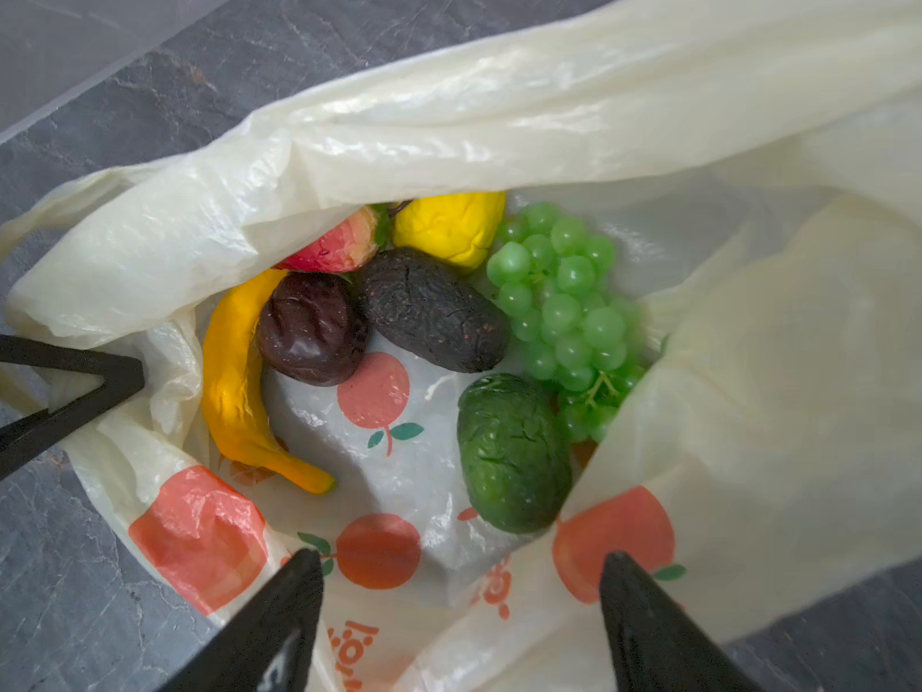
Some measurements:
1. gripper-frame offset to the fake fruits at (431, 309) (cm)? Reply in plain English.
The fingertips need to go 1.5 centimetres to the left, 1.3 centimetres up and 12.3 centimetres forward.
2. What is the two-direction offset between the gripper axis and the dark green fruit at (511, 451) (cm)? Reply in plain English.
To line the gripper up with the dark green fruit at (511, 451) in its own frame, it should move 2.3 centimetres to the right and 3.2 centimetres down.
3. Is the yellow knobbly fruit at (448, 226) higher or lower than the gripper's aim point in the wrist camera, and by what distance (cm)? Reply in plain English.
Looks like 4.8 centimetres up.
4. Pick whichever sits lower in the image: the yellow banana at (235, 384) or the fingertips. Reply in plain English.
In the image, the fingertips appear lower than the yellow banana at (235, 384).
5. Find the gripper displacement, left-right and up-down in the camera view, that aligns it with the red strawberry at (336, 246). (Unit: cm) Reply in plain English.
Adjust 6.1 centimetres to the left and 4.2 centimetres up.
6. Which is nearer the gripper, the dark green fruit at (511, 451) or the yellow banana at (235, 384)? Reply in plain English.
The answer is the dark green fruit.
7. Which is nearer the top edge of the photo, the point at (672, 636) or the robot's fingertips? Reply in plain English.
The robot's fingertips are closer to the top edge than the point at (672, 636).
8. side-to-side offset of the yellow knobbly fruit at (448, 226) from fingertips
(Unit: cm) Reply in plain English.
It's 0.6 centimetres to the left.
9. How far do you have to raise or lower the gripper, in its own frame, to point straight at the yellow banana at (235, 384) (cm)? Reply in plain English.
The TCP, moving up or down in the gripper's frame to center on the yellow banana at (235, 384), needs to go 2.4 centimetres down.
